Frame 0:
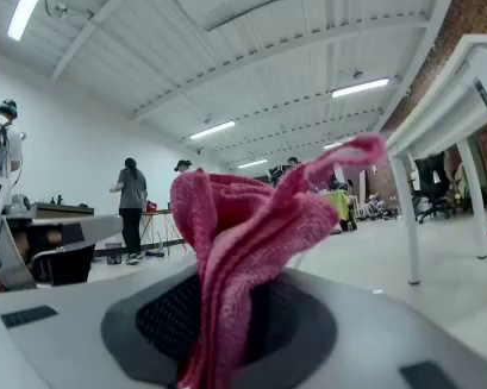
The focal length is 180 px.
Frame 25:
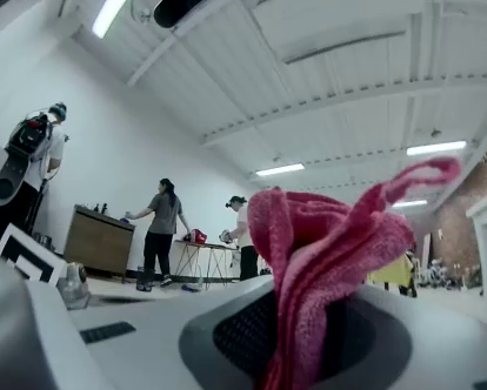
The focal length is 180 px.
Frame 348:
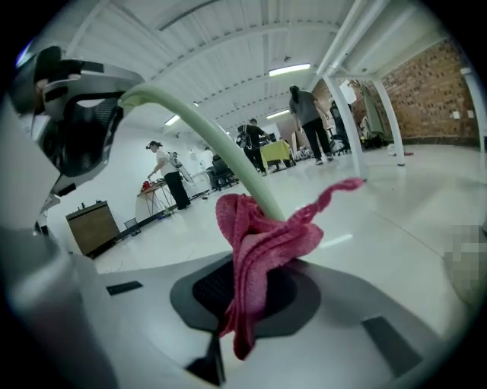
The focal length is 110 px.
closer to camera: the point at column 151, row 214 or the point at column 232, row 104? The point at column 151, row 214 is closer to the camera.
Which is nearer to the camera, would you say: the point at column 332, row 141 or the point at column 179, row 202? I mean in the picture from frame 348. The closer one is the point at column 179, row 202.
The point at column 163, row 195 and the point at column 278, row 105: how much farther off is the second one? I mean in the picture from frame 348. It's 172 centimetres farther away.
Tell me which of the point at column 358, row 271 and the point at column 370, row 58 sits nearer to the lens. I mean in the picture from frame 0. It's the point at column 358, row 271.
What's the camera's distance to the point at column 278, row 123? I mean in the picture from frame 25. I'd say 304 centimetres.
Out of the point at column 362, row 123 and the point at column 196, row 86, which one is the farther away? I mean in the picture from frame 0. It's the point at column 362, row 123.
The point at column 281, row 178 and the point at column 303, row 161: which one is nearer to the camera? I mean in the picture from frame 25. The point at column 303, row 161 is in front.
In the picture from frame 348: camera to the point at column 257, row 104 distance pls The camera is 417 centimetres from the point at column 257, row 104.
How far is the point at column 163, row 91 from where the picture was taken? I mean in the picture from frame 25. About 287 centimetres from the camera.
